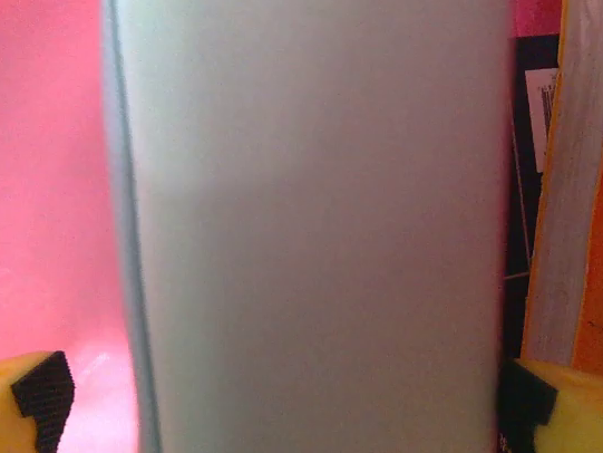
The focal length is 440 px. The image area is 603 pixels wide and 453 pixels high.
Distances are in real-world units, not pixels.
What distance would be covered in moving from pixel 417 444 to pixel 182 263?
0.06 metres

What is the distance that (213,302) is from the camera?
85mm

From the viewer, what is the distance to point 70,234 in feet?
0.43

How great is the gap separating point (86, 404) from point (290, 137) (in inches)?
4.33

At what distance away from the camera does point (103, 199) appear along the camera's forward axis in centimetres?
13.4

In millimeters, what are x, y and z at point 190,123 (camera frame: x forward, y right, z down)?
(79, -20, -19)

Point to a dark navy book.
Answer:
[528,114]

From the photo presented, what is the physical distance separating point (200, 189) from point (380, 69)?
40 mm

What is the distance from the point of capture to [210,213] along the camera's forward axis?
82 millimetres

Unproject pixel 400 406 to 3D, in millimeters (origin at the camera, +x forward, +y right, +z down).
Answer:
(93, 21, 37)

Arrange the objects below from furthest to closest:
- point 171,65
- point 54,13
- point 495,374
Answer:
point 54,13 → point 495,374 → point 171,65

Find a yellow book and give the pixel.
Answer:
(595,192)

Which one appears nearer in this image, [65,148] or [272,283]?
[272,283]

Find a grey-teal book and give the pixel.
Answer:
(311, 203)

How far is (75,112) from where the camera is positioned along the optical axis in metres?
0.13

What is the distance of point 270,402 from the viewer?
8.7 centimetres

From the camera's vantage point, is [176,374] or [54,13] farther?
[54,13]

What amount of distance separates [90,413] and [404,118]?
12.6cm

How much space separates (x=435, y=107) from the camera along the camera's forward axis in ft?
0.27

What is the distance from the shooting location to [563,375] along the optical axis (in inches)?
3.29
